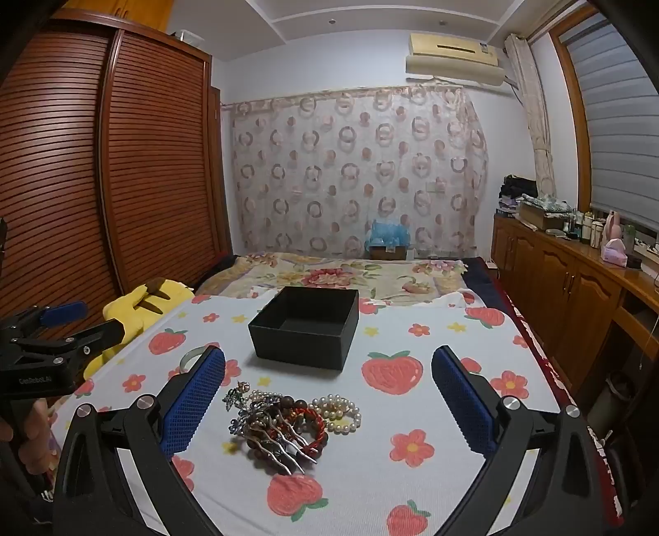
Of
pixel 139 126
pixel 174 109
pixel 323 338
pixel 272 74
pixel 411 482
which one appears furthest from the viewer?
pixel 272 74

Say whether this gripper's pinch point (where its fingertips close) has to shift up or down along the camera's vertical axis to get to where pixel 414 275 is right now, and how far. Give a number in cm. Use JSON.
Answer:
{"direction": "up", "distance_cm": 5.0}

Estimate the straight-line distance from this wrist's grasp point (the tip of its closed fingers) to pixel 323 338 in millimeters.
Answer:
170

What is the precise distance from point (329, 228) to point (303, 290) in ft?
6.146

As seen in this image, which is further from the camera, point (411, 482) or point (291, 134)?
point (291, 134)

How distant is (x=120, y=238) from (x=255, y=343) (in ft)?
2.772

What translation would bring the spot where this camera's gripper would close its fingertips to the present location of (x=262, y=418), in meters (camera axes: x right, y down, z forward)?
(-0.067, 0.103, 0.090)

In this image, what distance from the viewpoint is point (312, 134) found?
6.373 feet

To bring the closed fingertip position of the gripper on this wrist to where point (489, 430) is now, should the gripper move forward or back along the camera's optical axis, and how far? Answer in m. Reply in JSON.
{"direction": "back", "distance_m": 0.075}

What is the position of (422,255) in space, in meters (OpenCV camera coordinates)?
(0.829, -0.205, 2.131)

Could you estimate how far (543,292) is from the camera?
113.5 cm

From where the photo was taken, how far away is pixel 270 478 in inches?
6.84

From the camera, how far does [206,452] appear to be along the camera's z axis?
0.633ft

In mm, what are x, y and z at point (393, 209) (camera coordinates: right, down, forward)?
(559, -592, 2080)

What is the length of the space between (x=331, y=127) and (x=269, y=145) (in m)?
0.582

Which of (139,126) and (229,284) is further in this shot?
(229,284)

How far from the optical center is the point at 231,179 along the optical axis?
2215 millimetres

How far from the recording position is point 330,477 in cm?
17.5

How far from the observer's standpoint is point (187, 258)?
45.31 inches

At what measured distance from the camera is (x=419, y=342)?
0.348m

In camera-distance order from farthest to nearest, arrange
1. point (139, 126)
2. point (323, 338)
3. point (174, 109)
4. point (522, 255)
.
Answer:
point (522, 255)
point (174, 109)
point (139, 126)
point (323, 338)

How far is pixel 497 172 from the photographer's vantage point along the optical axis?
1.716 meters

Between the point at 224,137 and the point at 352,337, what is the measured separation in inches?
97.53

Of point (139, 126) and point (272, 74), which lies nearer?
point (139, 126)

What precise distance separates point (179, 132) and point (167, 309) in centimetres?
91.1

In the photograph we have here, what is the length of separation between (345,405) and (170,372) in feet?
0.860

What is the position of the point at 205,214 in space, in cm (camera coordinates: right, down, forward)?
(-69.6, -36.3, 128.9)
